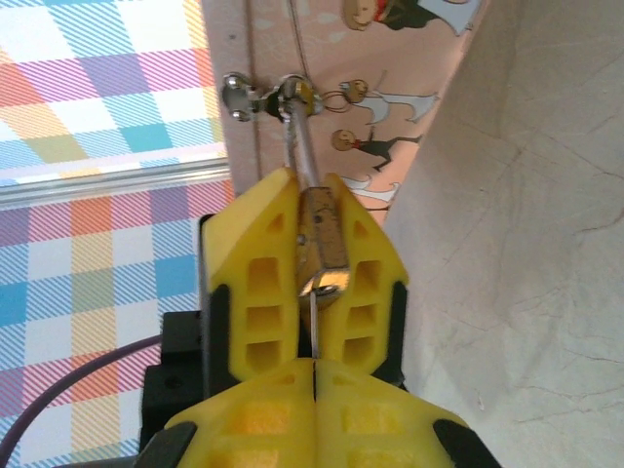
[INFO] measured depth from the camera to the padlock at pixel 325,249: 4 inches.
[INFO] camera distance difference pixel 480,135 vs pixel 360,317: 3 inches.
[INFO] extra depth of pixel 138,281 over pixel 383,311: 28 inches.
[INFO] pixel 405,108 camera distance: 6 inches.
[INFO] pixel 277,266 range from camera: 4 inches.
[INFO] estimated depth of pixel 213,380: 4 inches.
